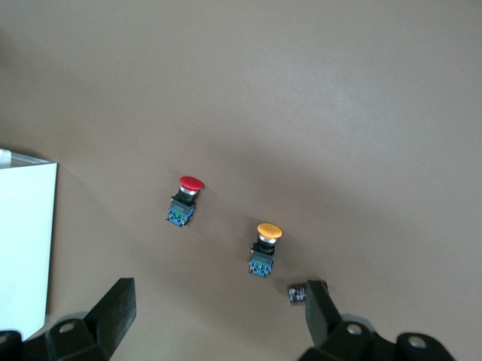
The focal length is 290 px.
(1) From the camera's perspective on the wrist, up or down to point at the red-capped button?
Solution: Up.
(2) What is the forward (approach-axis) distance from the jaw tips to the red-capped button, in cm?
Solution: 31 cm.
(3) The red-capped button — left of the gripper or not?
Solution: Yes.
